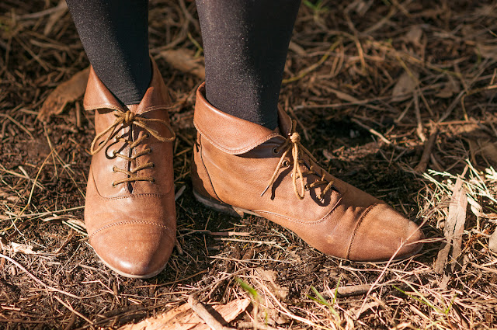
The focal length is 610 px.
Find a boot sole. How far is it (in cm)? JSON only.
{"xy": [243, 211], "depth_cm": 68.1}
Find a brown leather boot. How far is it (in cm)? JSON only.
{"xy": [291, 189], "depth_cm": 63.1}
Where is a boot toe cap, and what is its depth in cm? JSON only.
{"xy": [133, 248], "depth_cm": 60.8}
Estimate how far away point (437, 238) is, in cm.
63.6
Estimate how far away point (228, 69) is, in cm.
57.2
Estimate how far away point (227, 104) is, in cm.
60.1
